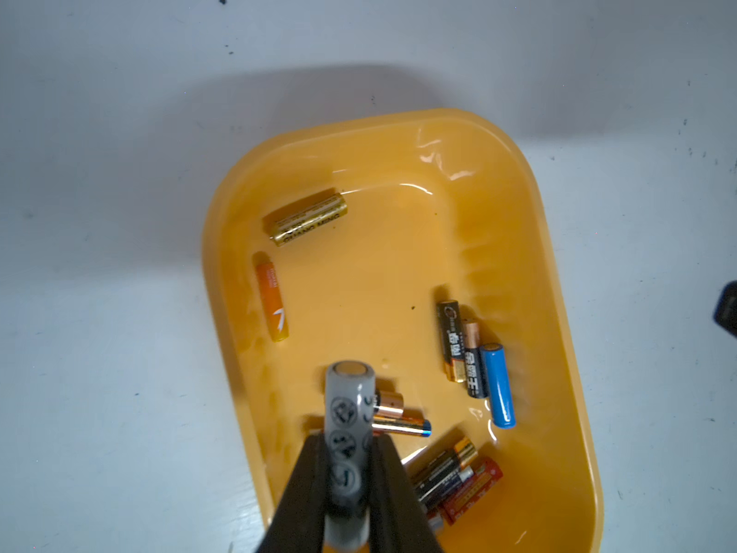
The distance of the silver-grey battery near (348, 412) from pixel (679, 508) is about 14.5 inches.
Of the silver-grey battery near (348, 412) and pixel (225, 464), the one in front from the camera's view is the silver-grey battery near (348, 412).
The range from the camera to pixel (582, 402) is 6.7 inches.
The segment joining pixel (225, 464) and pixel (75, 168) has a length of 7.0 inches.
Measured from the camera, the farther of pixel (479, 152) and pixel (648, 171) is pixel (648, 171).
Straight-line distance, pixel (648, 171) to pixel (479, 152): 8.3 inches.
In the real scene, pixel (71, 245) and pixel (582, 402) are separated by 11.1 inches, point to point.
